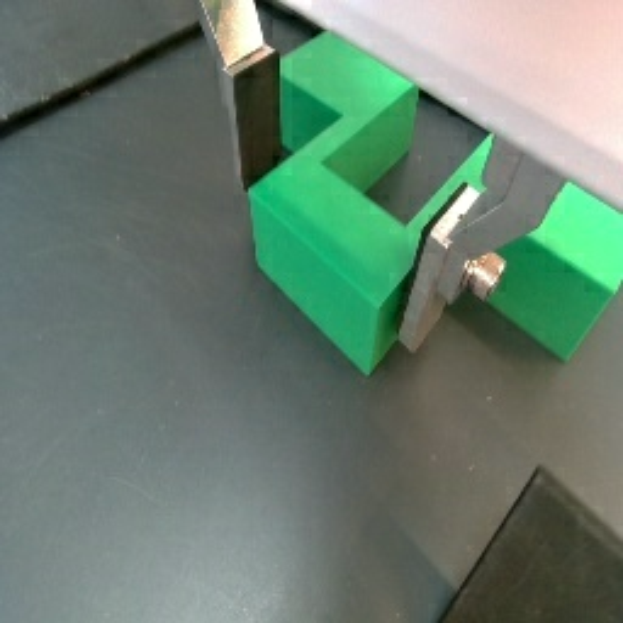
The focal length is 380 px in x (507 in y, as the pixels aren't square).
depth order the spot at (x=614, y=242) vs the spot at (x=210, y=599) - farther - The spot at (x=614, y=242)
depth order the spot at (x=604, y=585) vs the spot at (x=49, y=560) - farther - The spot at (x=49, y=560)
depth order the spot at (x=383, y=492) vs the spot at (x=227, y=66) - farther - The spot at (x=227, y=66)
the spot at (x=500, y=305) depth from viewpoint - 15.1cm
